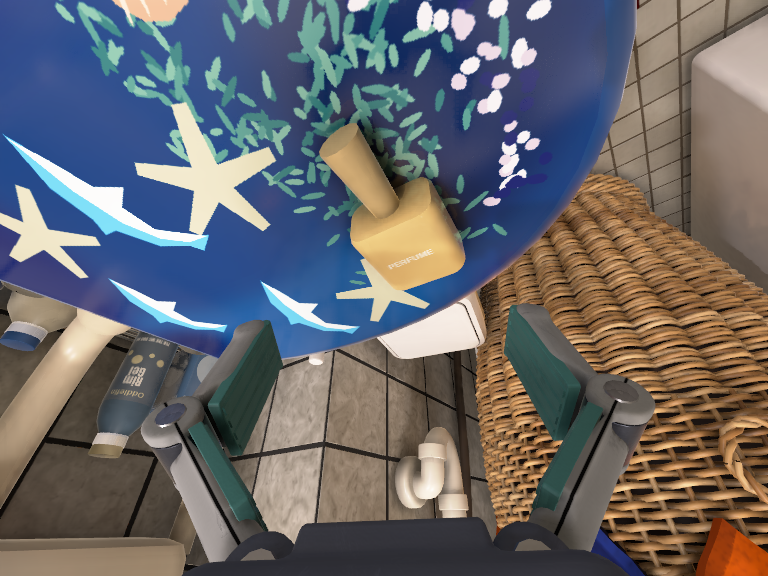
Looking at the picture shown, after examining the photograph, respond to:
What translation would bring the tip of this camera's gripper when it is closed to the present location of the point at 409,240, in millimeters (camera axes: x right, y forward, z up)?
(11, 35, 45)

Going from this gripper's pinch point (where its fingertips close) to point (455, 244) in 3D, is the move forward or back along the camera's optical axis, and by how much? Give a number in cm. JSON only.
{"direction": "forward", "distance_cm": 4.5}

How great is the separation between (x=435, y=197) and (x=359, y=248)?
4.9 cm

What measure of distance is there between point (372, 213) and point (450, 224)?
45mm

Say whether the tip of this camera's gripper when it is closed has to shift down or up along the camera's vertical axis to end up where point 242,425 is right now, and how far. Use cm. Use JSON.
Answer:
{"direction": "down", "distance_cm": 2.5}

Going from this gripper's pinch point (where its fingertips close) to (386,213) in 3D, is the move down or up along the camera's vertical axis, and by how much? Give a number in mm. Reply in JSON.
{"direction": "up", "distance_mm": 59}

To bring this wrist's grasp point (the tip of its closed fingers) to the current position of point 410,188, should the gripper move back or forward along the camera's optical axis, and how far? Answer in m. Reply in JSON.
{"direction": "forward", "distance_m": 0.037}

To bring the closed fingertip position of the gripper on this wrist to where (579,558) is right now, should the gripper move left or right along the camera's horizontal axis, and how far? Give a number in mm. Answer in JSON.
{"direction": "right", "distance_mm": 25}

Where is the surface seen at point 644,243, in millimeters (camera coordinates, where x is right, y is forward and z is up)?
(412, 503, 70)

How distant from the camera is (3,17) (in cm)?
12.1

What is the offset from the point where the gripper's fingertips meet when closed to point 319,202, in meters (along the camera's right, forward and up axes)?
(-0.041, 0.055, 0.071)

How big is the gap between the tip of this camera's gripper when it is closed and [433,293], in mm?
134

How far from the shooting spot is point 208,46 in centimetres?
12.8

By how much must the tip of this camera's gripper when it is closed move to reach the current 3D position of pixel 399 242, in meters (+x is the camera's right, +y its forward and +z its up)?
(0.006, 0.037, 0.044)

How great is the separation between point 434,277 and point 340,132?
3.78 inches

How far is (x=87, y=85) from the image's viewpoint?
0.140m

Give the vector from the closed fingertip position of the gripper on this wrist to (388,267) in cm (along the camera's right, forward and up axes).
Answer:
(0.0, 5.3, 3.2)

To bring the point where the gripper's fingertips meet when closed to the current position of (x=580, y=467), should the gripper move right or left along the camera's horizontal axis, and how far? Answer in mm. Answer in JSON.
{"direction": "right", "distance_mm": 40}

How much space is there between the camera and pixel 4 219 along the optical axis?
0.661ft

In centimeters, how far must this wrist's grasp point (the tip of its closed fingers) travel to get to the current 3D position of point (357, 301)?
14.1
